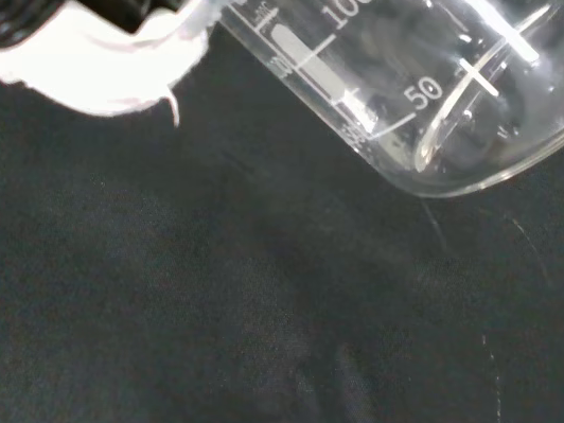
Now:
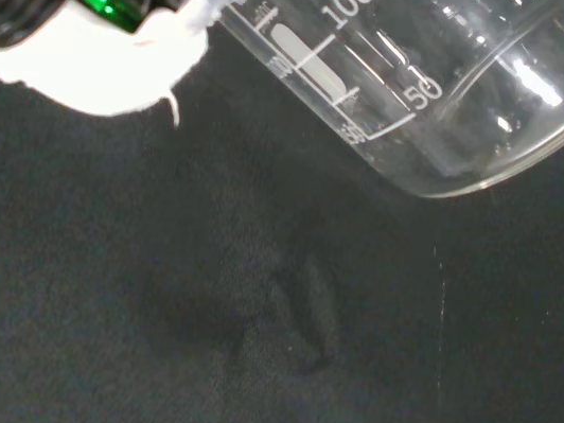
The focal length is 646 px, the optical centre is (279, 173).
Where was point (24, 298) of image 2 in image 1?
[32, 389]
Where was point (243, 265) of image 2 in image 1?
[266, 354]
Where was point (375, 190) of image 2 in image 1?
[410, 270]
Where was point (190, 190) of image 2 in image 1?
[208, 271]
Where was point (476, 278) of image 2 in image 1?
[536, 372]
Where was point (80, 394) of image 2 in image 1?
out of view
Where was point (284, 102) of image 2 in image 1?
[306, 178]
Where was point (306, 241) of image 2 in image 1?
[336, 327]
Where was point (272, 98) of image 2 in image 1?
[294, 174]
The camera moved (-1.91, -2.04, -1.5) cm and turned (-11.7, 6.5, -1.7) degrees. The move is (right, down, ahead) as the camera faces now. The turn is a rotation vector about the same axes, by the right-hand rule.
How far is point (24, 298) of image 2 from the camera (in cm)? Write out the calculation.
Same point in image 1: (32, 389)
Lens distortion: small
Without the rotation = (32, 389) rotated by (11.7, -6.5, 1.7) degrees = (-47, 249)
Parallax in x = -47 - 24 = -71 px
Pixels from centre = -47 - 279 = -326 px
Depth = (focal length * move right - pixels from centre * move ahead) / parallax = (646 * (-1.91) - (-326) * (-1.5)) / (-71) = (-1233.86 - 489) / (-71) = -1722.86 / (-71) = 24.3 cm
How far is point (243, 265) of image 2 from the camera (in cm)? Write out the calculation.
Same point in image 1: (266, 354)
Lens distortion: small
Without the rotation = (266, 354) rotated by (11.7, -6.5, 1.7) degrees = (190, 217)
Parallax in x = 190 - 243 = -53 px
Pixels from centre = 190 - 279 = -89 px
Depth = (focal length * move right - pixels from centre * move ahead) / parallax = (646 * (-1.91) - (-89) * (-1.5)) / (-53) = (-1233.86 - 133.5) / (-53) = -1367.36 / (-53) = 25.8 cm
